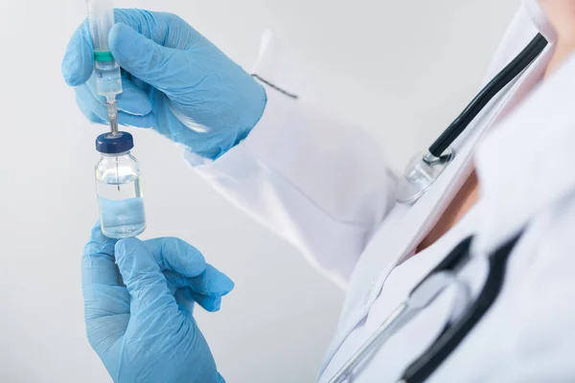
Prompt: How wide is the glass vial at [119, 187], for grasping purposes? In inches, please. Answer in JSON.
Response: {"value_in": 1.0}

Prompt: What's the span of the vial blue cap at [114, 143] along its longest direction? In inches, please. Answer in JSON.
Response: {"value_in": 0.7}

Prompt: How long is the glass vial at [119, 187] in reality? In inches, please. Answer in JSON.
Response: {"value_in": 2.3}

